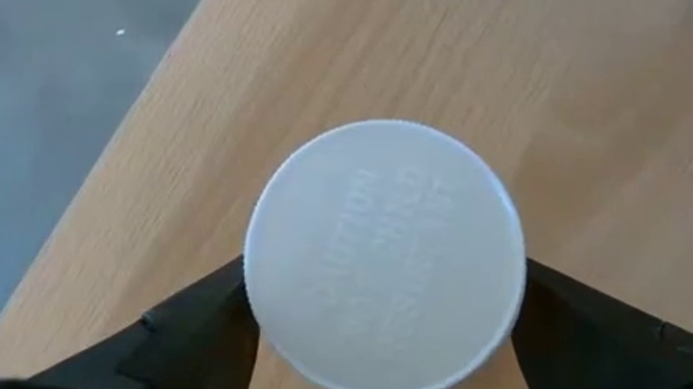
Can you tell me which is farther away, the point at <577, 276> or the point at <374, 29>?
Options: the point at <374, 29> | the point at <577, 276>
Answer:
the point at <374, 29>
I'd like the distance from the camera to the point at <566, 163>.
Options: 260 millimetres | 136 millimetres
Answer:
136 millimetres
The point at <93, 3> vs the point at <524, 160>: is the first one nearer the camera?
Options: No | Yes
Answer:
No
Find the distance between the point at <219, 80> and the camera.
Options: 779 millimetres | 162 millimetres | 74 millimetres | 355 millimetres
Answer:
162 millimetres
